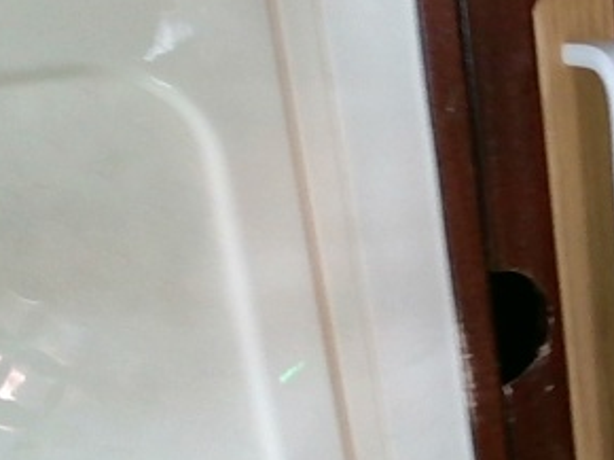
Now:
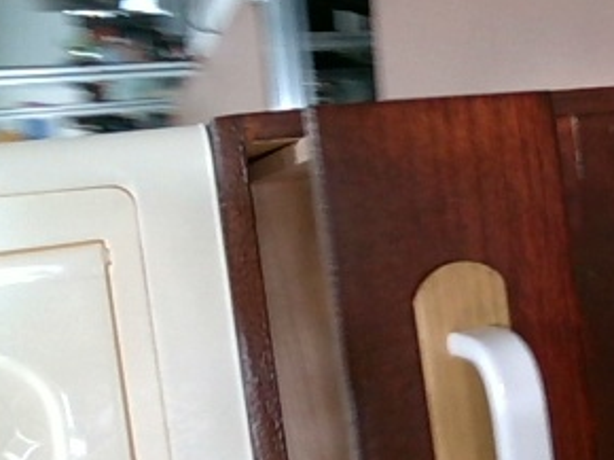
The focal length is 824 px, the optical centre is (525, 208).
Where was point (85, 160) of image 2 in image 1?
out of view
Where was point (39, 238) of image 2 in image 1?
out of view
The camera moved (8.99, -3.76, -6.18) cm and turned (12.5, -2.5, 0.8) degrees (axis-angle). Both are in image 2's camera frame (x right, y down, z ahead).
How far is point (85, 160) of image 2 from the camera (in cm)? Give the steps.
In image 1: out of view, so can't triangulate
Estimated depth ≈ 29.2 cm
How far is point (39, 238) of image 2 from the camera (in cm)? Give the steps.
In image 1: out of view, so can't triangulate
Estimated depth ≈ 28.5 cm
